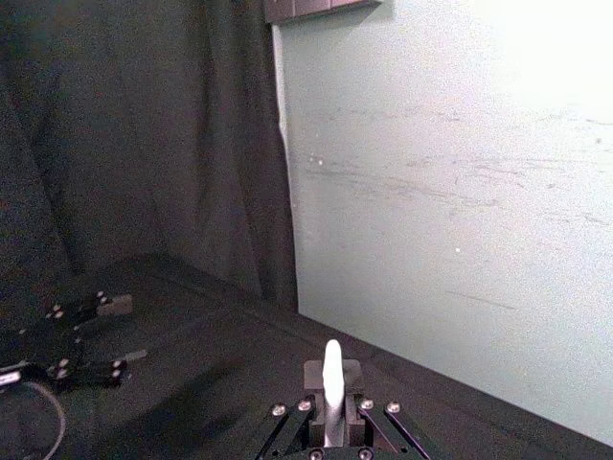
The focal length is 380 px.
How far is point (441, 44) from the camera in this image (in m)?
0.63

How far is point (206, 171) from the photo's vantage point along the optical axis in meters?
0.87

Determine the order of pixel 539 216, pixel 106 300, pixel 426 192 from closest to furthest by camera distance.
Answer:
1. pixel 106 300
2. pixel 539 216
3. pixel 426 192

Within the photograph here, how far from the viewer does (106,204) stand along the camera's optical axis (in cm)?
77.8

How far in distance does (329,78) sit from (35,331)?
26.42 inches

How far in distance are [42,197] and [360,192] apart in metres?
0.62

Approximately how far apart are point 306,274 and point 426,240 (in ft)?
1.19

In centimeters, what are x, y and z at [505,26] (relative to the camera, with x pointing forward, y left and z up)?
(56.4, -30.1, 30.9)

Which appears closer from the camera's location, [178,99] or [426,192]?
[426,192]

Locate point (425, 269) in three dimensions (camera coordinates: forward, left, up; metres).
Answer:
(0.770, -0.245, -0.080)

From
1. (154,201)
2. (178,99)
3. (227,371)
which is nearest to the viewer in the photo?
(227,371)

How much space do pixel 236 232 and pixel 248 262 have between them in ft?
0.29

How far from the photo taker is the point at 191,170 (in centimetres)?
85.0

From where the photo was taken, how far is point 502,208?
0.64 m

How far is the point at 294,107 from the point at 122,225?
464 millimetres

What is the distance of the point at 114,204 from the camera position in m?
0.79

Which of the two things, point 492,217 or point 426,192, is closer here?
point 492,217

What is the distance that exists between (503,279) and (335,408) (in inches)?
25.06

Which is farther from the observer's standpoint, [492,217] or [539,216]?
[492,217]

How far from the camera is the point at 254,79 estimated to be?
0.83 meters

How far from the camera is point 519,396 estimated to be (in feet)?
2.36

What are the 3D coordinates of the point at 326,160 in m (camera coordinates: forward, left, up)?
(0.853, -0.045, 0.158)

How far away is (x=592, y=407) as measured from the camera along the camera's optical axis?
64.3 cm
